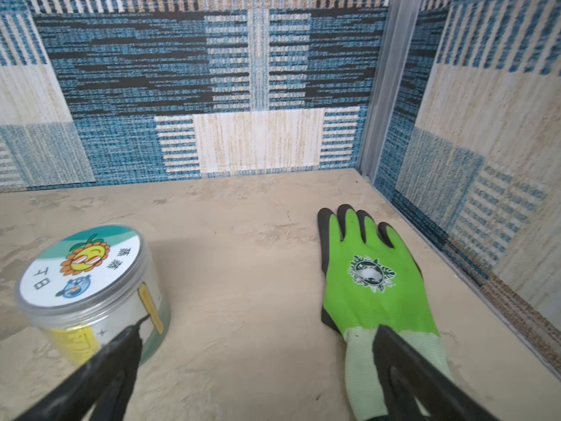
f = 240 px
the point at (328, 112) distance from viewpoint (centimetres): 47.6
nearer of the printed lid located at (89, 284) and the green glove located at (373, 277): printed lid
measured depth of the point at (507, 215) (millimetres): 292
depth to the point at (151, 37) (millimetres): 359
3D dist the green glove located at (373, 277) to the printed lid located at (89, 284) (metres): 0.246
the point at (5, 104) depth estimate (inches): 14.0
